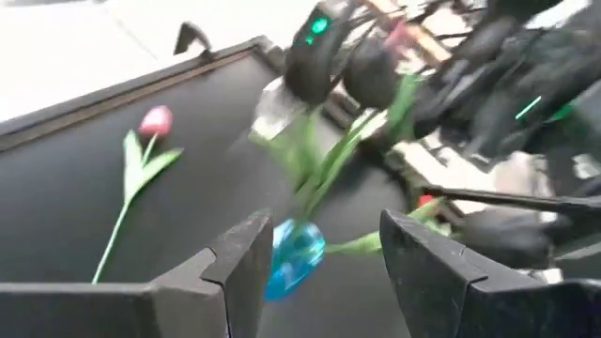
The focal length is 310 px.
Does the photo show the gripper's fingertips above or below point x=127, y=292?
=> above
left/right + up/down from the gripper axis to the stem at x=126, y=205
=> 23.3 cm to the left, then 11.5 cm down
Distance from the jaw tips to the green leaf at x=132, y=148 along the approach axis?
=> 31.6 cm
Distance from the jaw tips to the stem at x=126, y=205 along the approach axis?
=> 24.6 cm
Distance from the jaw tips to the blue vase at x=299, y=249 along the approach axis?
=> 18.2 cm
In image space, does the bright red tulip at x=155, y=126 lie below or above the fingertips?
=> above
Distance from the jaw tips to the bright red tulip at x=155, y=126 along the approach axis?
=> 35.2 cm
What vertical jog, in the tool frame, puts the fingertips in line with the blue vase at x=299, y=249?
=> 13.5 cm down
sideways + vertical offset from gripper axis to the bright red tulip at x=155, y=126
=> 23.1 cm to the left, then 3.6 cm down
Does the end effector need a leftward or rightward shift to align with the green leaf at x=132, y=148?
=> left
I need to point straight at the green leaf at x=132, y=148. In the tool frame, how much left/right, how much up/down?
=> 25.1 cm to the left, then 6.1 cm down
